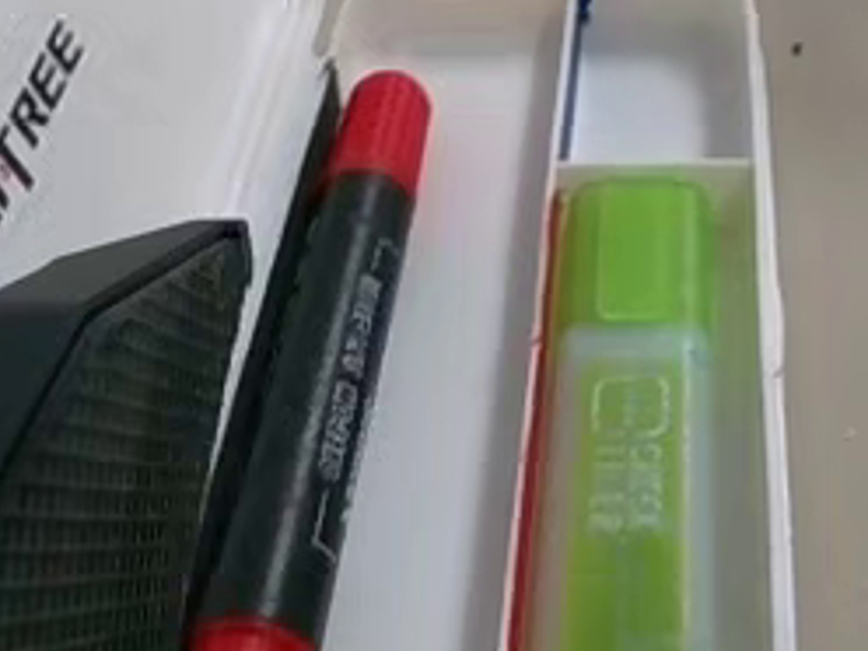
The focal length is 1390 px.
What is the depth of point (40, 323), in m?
0.07
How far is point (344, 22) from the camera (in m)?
0.27
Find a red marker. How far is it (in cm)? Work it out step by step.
Location: (306, 390)
Opposite edges: (268, 375), (370, 401)
Size in pixels = √((370 − 268)² + (401 − 375)²) = 105 px
True size ≈ 1.5 cm
Depth = focal length × true size ÷ size in pixels = 1390 × 1.5 ÷ 105 = 19.9 cm
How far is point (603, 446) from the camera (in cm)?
19.9
